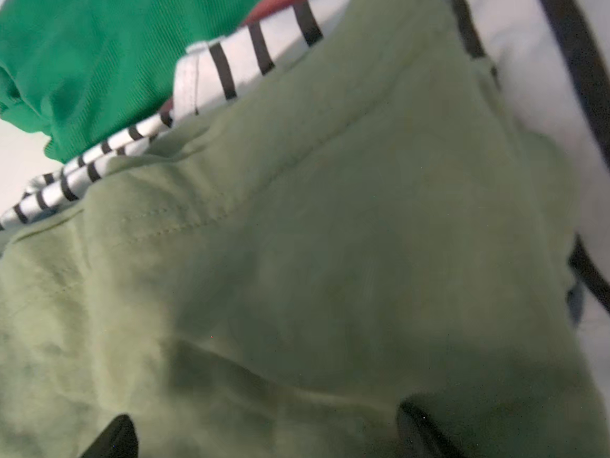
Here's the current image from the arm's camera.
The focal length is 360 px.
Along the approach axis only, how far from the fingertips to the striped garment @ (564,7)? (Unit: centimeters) 2.7 cm
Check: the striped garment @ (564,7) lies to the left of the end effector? no
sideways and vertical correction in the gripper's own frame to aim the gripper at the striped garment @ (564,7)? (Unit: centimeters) 6.5 cm to the right / 9.2 cm up
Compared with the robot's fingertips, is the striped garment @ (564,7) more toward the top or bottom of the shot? top
